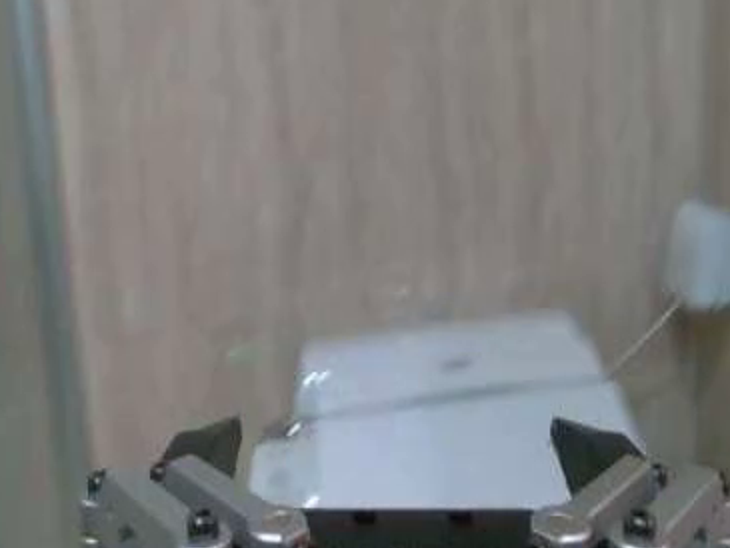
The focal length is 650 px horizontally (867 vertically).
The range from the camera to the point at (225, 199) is ninety-nine centimetres.
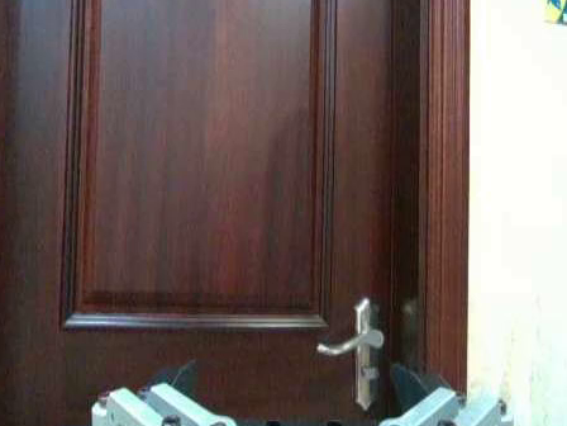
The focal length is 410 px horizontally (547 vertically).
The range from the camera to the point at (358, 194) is seventy-four centimetres.
